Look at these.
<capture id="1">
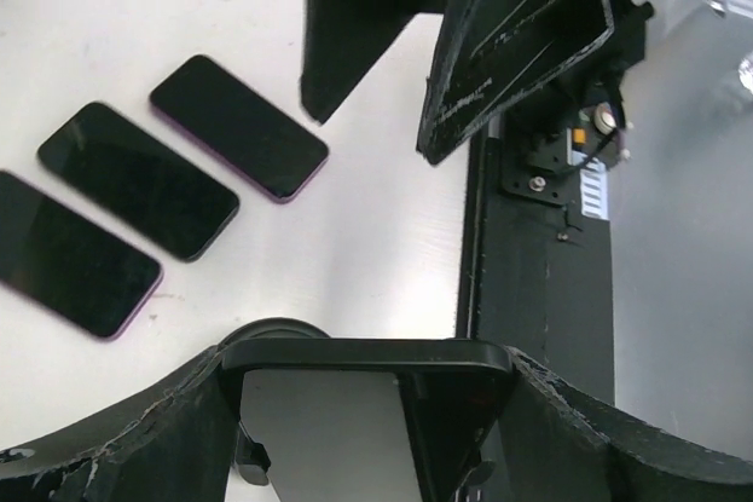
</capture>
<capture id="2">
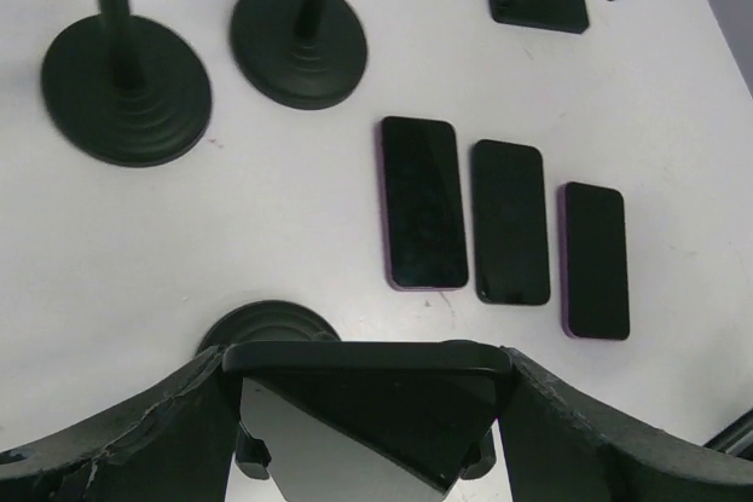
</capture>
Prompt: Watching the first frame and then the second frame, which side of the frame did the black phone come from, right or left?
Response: left

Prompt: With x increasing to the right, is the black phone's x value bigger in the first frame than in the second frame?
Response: no

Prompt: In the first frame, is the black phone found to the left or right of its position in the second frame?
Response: left

